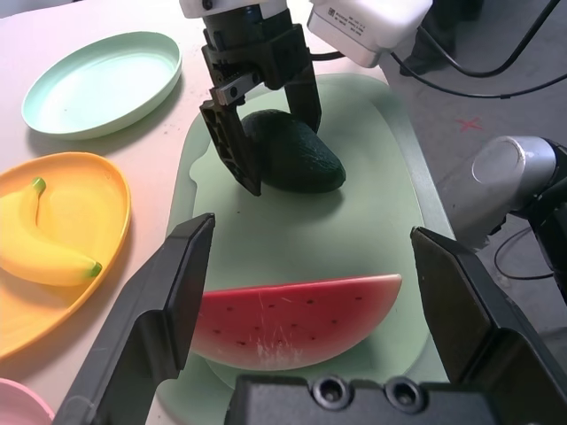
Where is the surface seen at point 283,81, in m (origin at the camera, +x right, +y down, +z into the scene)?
(0.000, -0.085, 0.222)

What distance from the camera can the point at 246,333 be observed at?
16.9cm

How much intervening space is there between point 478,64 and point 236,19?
1479 mm

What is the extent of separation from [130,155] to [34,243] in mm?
113

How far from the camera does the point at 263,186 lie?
0.896ft

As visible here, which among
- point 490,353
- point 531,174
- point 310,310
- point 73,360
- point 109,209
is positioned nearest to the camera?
point 490,353

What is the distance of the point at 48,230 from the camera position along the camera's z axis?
0.293 meters

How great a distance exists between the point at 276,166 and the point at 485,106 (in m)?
1.262

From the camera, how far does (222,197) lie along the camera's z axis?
27.6cm

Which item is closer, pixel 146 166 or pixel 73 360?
pixel 73 360

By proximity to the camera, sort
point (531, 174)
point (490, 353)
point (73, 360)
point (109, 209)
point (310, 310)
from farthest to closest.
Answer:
1. point (531, 174)
2. point (109, 209)
3. point (73, 360)
4. point (310, 310)
5. point (490, 353)

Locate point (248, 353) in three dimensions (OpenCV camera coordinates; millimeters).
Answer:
(-18, 71, 177)

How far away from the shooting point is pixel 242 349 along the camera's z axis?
0.575 ft

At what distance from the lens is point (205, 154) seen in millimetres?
310

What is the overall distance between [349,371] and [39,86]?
1.504 ft

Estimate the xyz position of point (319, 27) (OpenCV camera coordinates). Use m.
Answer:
(0.019, -0.097, 0.181)

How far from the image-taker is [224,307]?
6.35 inches

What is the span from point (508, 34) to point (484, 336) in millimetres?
1756

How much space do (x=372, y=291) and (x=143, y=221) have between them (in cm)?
20.3

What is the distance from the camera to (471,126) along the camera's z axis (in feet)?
3.903

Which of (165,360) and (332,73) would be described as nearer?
(165,360)

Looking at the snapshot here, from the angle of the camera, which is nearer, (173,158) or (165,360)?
(165,360)

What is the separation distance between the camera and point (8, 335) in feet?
0.787
